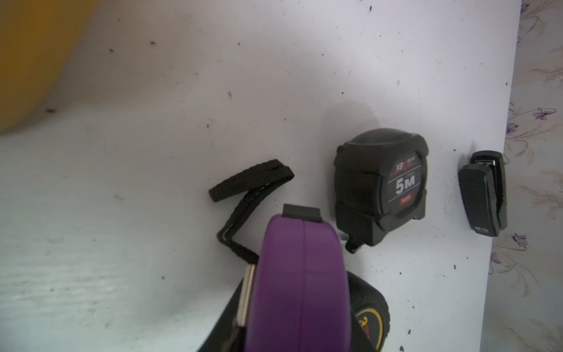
need width of the black tape measure @ x=380, y=163
Roughly is fine. Reply in plain English.
Answer: I'd put it at 6 centimeters.
